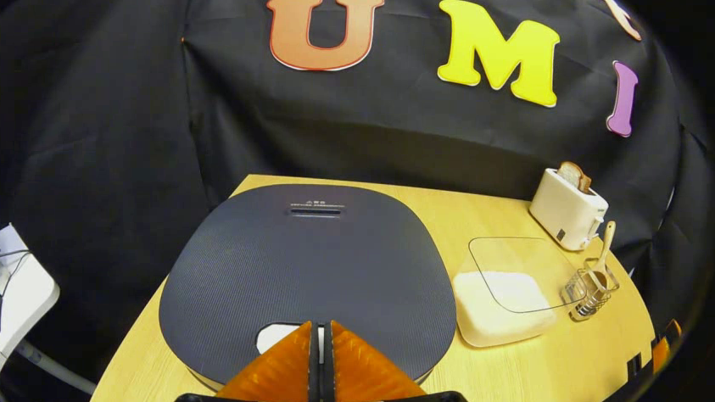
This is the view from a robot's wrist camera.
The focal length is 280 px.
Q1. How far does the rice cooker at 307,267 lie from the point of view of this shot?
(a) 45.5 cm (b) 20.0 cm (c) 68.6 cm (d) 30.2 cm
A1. (b)

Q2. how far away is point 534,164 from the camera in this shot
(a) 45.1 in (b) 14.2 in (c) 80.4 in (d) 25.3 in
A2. (d)

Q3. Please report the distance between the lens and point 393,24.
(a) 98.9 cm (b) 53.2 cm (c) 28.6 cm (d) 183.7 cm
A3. (b)

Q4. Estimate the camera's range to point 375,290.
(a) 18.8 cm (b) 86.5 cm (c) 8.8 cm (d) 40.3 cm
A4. (a)

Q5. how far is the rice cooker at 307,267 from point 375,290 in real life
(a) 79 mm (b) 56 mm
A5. (b)

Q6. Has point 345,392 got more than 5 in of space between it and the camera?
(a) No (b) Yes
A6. (a)

